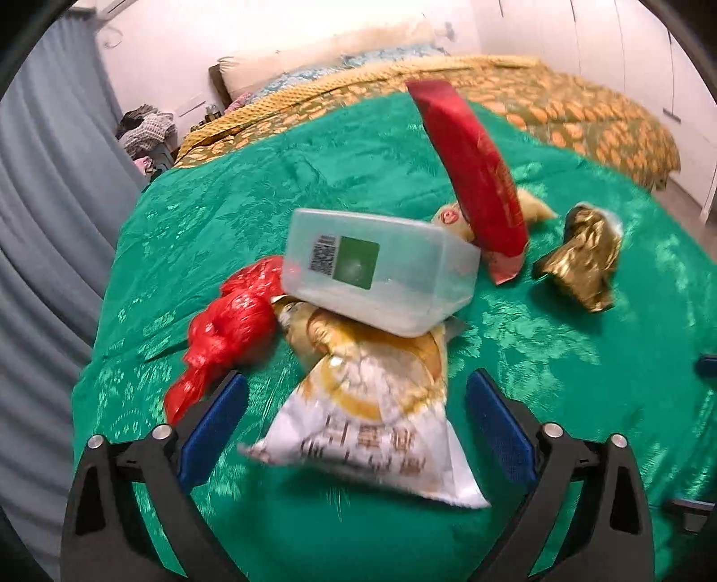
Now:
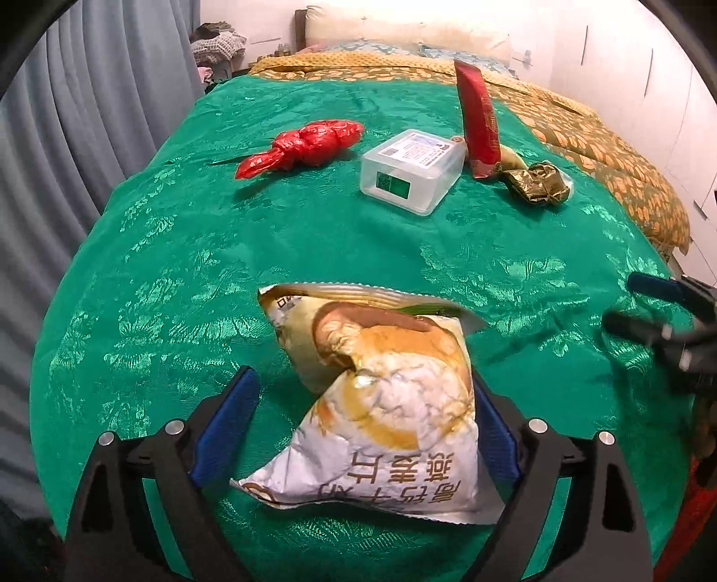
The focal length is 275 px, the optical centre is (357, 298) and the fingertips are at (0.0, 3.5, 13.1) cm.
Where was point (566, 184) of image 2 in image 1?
[617, 232]
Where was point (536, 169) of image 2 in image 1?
[579, 230]
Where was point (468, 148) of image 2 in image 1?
[474, 234]
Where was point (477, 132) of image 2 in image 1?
[484, 205]
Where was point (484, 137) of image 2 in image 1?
[498, 212]
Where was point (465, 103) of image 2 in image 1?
[451, 153]
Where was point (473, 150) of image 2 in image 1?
[485, 236]
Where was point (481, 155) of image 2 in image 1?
[501, 243]
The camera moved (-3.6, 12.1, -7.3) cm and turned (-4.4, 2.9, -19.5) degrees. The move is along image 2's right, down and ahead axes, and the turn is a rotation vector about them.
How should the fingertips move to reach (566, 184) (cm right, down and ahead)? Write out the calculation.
In image 1: (617, 232)
Lens distortion: too large to triangulate
Depth ~ 19.7 cm
Right of the camera ~ 20.9 cm
Down from the camera ~ -11.4 cm
Offset = (right, down, depth) - fingertips = (20.9, -11.4, 19.7) - (0.0, 3.5, 13.1) = (20.9, -14.9, 6.6) cm
Between the fingers? no
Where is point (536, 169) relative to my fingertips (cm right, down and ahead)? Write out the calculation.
In image 1: (579, 230)
Lens distortion: too large to triangulate
Depth ~ 20.4 cm
Right of the camera ~ 17.5 cm
Down from the camera ~ -12.6 cm
Offset = (right, down, depth) - fingertips = (17.5, -12.6, 20.4) - (0.0, 3.5, 13.1) = (17.5, -16.1, 7.3) cm
Between the fingers? no
